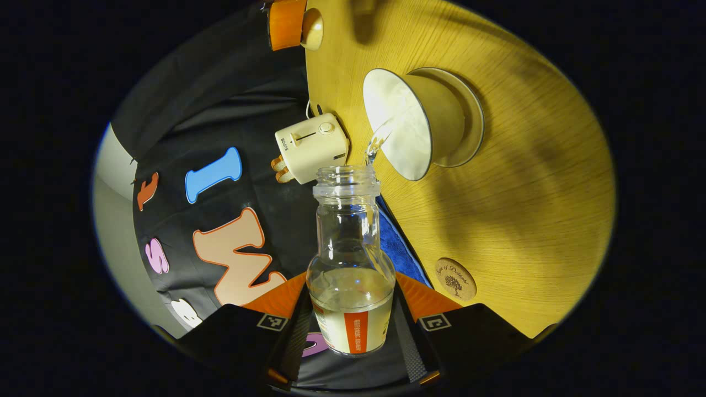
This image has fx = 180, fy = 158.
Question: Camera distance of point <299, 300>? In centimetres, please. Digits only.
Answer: 9.3

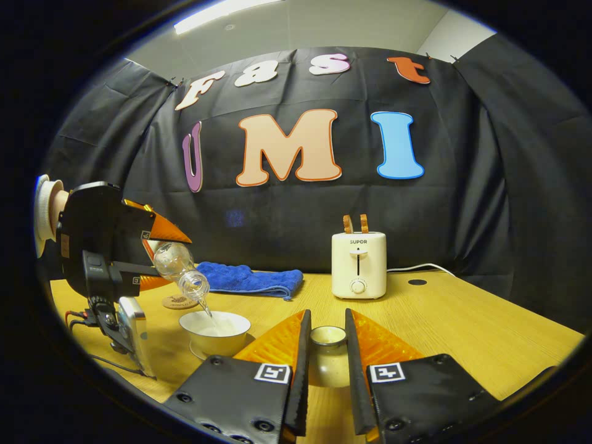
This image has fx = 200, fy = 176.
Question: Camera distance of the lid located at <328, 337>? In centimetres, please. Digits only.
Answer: 10.7

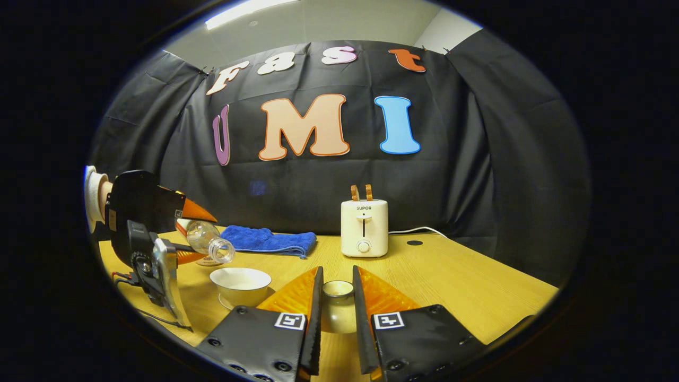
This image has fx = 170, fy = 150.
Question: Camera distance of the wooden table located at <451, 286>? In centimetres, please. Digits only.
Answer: 22.2

